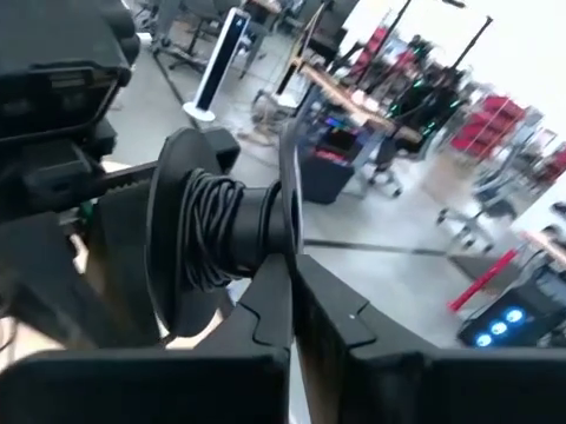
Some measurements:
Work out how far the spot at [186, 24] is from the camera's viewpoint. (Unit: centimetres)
449.8
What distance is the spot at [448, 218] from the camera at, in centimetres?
455.3
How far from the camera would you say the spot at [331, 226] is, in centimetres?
299.1
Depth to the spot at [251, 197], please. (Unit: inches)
4.8
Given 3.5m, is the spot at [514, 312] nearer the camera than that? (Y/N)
Y
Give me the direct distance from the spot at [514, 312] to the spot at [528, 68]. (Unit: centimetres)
371.7
